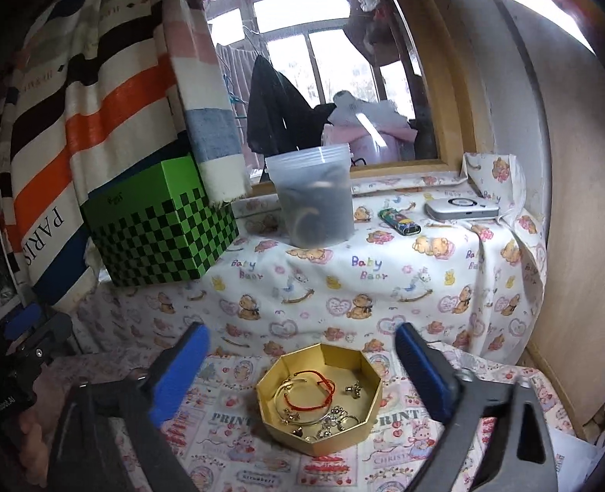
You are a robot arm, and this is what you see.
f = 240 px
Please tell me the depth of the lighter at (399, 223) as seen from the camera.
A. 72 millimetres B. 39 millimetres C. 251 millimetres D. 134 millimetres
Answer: C
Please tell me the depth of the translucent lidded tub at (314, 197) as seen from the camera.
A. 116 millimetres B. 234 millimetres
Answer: B
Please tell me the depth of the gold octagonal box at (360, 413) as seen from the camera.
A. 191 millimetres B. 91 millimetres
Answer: A
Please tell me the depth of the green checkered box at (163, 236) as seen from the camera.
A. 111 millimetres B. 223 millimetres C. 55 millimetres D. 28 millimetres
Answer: B
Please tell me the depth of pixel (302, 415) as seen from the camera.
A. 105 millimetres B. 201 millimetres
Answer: B
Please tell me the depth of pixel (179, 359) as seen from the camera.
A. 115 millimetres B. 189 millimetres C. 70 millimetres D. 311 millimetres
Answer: C
